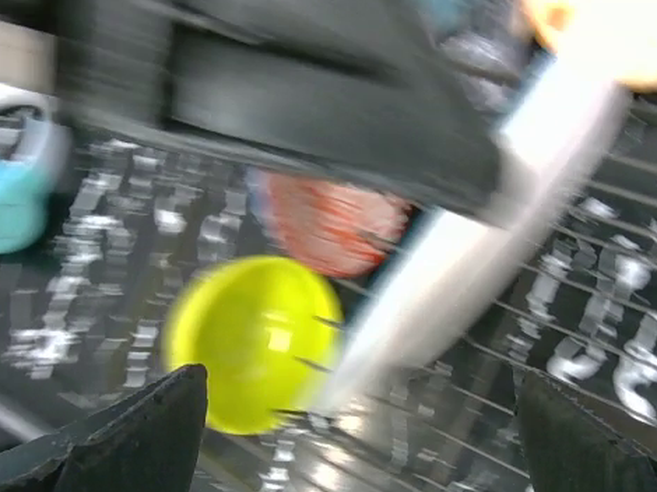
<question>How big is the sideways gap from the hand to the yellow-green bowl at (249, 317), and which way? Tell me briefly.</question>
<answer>2.8 inches to the left.</answer>
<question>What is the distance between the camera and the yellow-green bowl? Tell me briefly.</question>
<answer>Its depth is about 13.9 inches.</answer>
